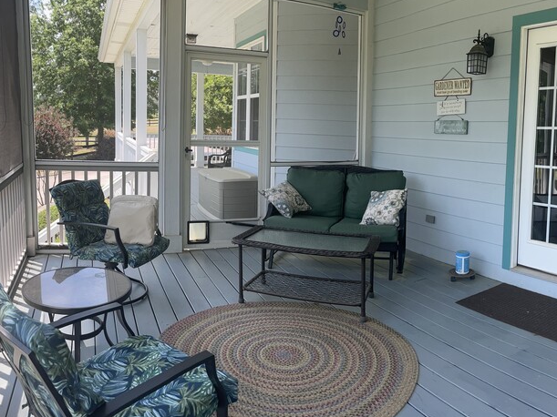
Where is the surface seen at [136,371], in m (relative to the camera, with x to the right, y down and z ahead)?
(-0.53, 0.61, 1.94)

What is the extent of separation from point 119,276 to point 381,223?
235 centimetres

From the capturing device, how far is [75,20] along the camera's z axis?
480 centimetres

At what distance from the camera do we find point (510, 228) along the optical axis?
4179mm

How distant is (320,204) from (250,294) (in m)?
1.44

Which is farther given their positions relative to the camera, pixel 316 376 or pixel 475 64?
pixel 475 64

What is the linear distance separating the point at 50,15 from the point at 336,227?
10.7 ft

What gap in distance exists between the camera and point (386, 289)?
4118 millimetres

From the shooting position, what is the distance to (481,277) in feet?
14.5

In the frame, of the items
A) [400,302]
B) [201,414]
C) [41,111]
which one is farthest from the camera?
[41,111]

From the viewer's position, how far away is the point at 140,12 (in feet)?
17.0

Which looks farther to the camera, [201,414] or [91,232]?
[91,232]

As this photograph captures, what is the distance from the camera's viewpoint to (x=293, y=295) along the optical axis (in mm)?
3859

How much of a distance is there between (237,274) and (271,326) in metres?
1.24

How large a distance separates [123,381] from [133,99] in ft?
12.3

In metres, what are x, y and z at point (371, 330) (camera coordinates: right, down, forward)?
(0.61, 0.79, 3.29)

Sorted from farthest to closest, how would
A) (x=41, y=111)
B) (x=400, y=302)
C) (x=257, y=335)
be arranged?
(x=41, y=111), (x=400, y=302), (x=257, y=335)

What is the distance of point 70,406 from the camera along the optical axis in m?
1.40

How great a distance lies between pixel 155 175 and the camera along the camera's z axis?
5.22 metres

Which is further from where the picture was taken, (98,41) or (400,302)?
(98,41)

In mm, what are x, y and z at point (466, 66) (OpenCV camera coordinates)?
(1711, -1299, 4504)

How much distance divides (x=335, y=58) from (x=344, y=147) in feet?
3.33

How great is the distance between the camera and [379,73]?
18.6 ft
